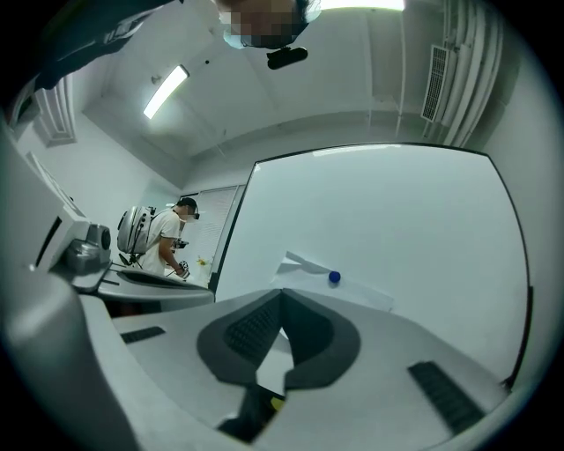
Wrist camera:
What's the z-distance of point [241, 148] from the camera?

roughly 2.43 m

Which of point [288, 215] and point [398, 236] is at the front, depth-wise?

point [398, 236]

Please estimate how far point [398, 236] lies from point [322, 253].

roughly 0.21 m

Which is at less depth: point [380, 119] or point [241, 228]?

point [241, 228]

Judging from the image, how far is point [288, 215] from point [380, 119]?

roughly 2.43 m

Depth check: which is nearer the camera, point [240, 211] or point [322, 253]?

point [322, 253]

